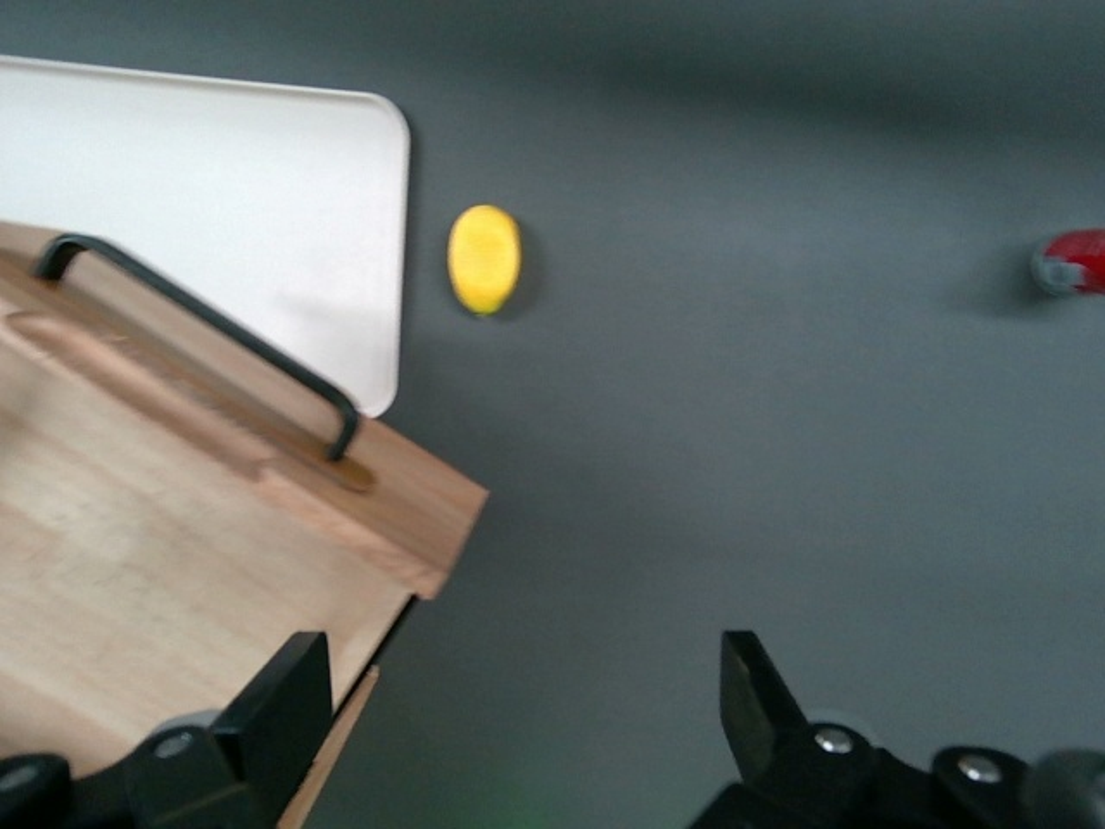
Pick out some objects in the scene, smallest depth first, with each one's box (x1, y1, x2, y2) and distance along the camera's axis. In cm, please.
1. wooden box: [0, 225, 485, 775], 39.2 cm
2. yellow oval object: [447, 206, 521, 316], 52.1 cm
3. white tray: [0, 55, 409, 416], 55.4 cm

